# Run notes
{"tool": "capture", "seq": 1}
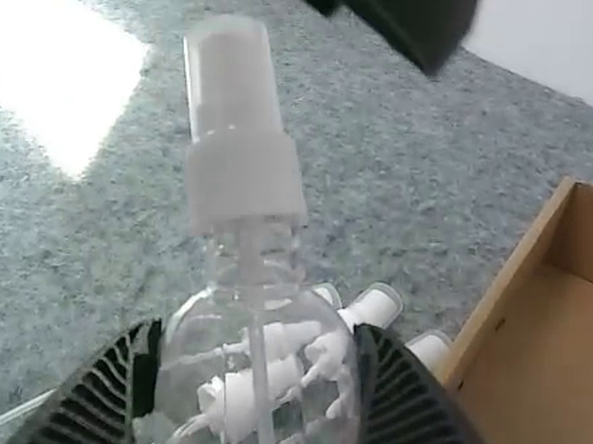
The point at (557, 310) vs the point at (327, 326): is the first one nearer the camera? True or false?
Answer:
false
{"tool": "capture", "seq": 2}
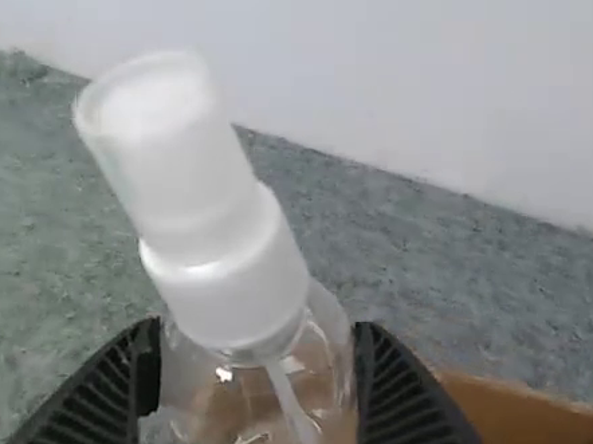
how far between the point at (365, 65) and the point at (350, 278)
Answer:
My estimate is 16.1cm.
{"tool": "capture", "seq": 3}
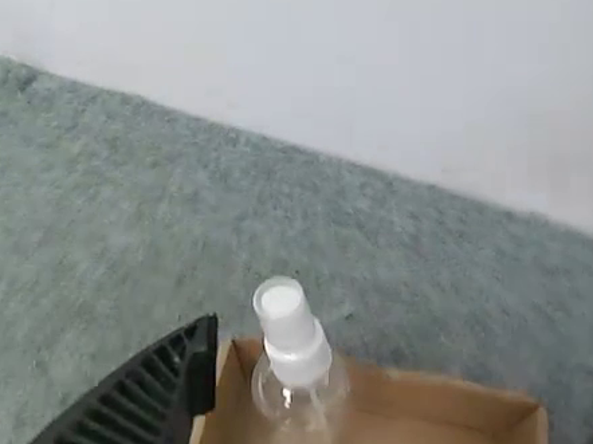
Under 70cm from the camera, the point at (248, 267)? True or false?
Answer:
true
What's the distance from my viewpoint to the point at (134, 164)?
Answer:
The point at (134, 164) sits about 52.5cm away.
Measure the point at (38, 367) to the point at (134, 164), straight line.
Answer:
19.0cm
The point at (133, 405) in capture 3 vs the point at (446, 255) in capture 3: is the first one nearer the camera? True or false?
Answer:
true
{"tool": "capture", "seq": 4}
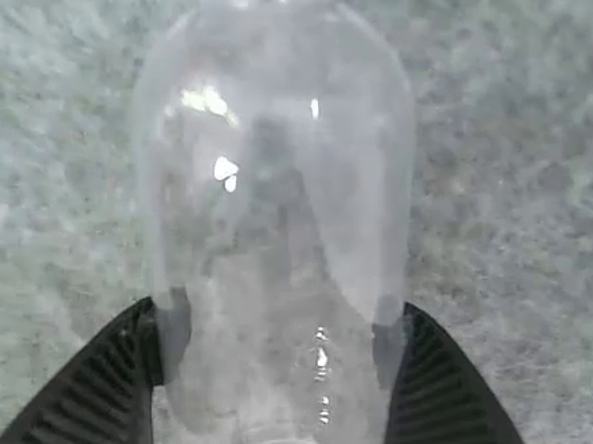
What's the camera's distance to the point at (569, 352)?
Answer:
It's roughly 14.4cm from the lens.
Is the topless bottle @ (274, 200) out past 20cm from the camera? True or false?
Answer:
false
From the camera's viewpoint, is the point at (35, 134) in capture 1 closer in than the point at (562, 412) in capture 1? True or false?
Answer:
false
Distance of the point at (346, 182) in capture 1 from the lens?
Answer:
That's 43.7cm.
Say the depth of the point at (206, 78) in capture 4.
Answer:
It's about 10.8cm away.
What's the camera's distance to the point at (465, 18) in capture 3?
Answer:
Maybe 38.4cm.
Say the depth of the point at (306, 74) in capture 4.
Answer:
Depth: 10.8cm.
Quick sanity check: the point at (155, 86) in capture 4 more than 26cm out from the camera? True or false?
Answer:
false
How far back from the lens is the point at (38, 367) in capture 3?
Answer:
It's 41.6cm away.
